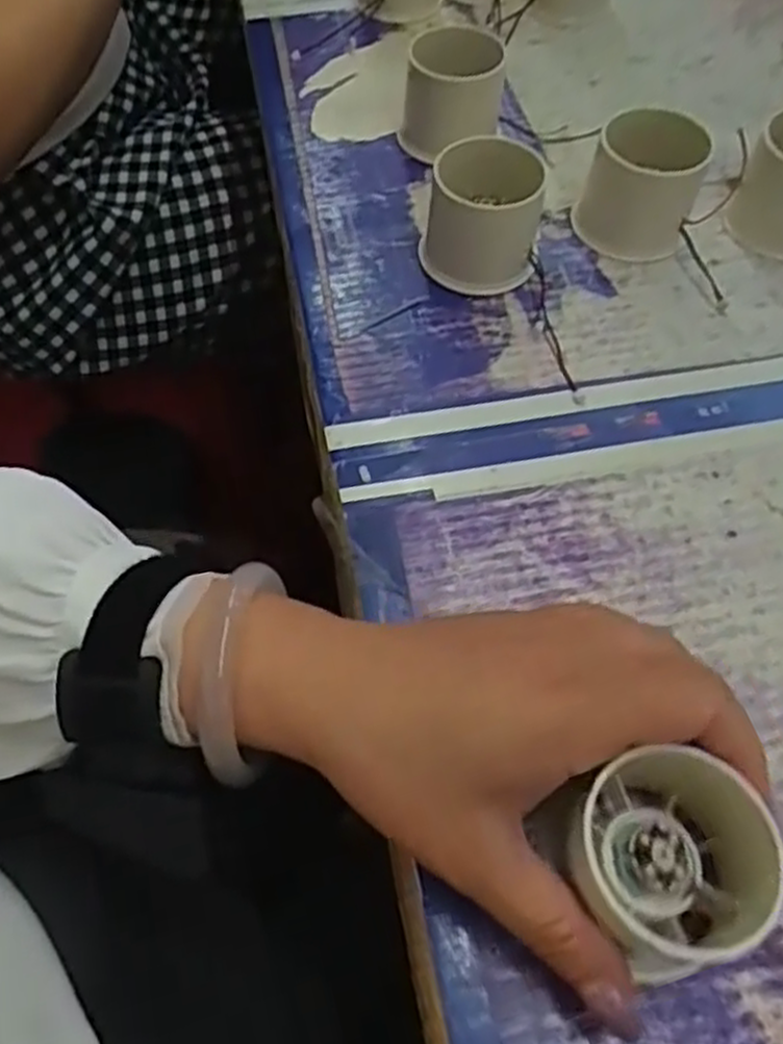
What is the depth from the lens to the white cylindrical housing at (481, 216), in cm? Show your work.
Opposite edges: (481, 136), (481, 296)
Actual size parallel to the image plane ≈ 7.4 cm
Apparent size = 296 - 136 = 160 px
Focal length ≈ 820 px
Distance from the camera = focal length × actual size / apparent size = 820 × 7.4 / 160 = 37.9 cm
